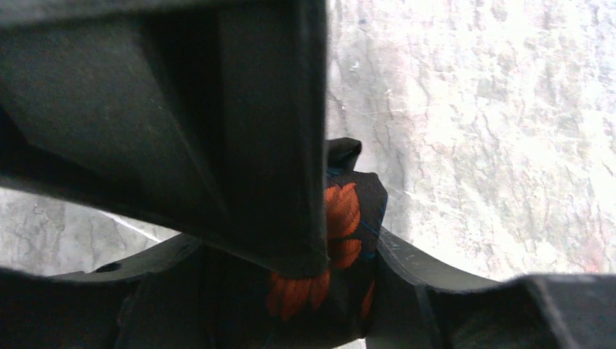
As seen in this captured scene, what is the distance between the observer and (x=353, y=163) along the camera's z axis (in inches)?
5.20

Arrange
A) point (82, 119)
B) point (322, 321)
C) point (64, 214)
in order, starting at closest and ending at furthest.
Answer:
1. point (82, 119)
2. point (322, 321)
3. point (64, 214)

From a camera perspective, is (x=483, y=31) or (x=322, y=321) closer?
(x=322, y=321)

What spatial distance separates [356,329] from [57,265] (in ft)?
0.476

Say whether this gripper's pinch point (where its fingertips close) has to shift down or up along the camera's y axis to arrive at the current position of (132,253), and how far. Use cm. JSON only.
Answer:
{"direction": "down", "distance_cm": 2.0}

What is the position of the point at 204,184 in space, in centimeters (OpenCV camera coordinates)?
(-2.0, 0.2, 6.2)

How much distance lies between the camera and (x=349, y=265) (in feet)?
0.316

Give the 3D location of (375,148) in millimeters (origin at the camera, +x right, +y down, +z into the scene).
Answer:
(35, -14, 161)

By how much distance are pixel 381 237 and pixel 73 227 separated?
0.147 m

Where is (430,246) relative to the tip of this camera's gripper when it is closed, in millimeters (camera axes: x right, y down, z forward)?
(68, 18, 9)

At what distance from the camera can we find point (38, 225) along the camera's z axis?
0.151 metres

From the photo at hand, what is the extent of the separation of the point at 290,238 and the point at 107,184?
0.133 feet

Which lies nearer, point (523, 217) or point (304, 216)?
point (304, 216)

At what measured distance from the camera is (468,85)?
165mm

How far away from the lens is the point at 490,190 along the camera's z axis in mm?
162

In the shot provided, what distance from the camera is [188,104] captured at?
5.0 centimetres

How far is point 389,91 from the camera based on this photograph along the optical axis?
163 millimetres

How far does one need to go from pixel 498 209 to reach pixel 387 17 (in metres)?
0.116

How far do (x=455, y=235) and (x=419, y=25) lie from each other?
112 millimetres

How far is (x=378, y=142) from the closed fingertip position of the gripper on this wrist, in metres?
0.056

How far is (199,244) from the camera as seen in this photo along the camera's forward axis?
0.313 ft

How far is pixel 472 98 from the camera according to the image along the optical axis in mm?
165

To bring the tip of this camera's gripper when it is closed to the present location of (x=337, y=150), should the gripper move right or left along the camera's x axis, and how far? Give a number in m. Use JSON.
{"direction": "right", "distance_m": 0.018}

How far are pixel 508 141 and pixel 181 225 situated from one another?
16.7 centimetres

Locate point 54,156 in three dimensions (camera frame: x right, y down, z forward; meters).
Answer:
(-0.045, -0.004, 0.056)

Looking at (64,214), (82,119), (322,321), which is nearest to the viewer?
(82,119)

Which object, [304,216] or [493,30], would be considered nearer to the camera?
[304,216]
